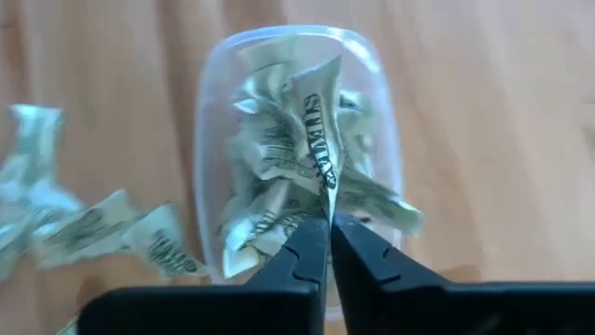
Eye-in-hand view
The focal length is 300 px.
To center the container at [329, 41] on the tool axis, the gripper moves 5 mm right and 63 mm up.
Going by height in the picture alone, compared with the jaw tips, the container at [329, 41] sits higher.
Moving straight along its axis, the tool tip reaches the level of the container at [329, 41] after 83 mm.
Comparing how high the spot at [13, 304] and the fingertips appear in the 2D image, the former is lower.
